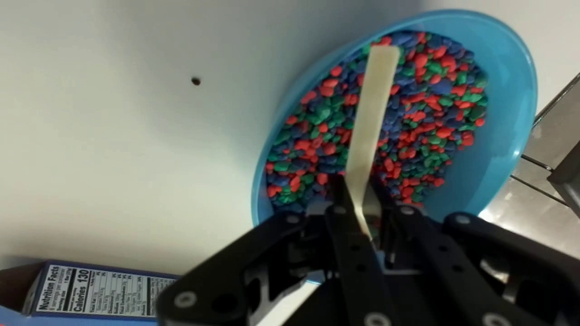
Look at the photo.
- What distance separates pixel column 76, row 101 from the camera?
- around 0.169 metres
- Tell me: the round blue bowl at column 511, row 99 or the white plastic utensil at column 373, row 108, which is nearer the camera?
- the white plastic utensil
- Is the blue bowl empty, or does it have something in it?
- It has something in it.
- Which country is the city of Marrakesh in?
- Marrakesh is in Morocco.
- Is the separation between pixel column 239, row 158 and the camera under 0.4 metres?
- yes
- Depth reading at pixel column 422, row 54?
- around 0.172 metres
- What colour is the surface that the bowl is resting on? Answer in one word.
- White
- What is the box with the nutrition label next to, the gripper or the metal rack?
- The box with the nutrition label is next to the gripper.
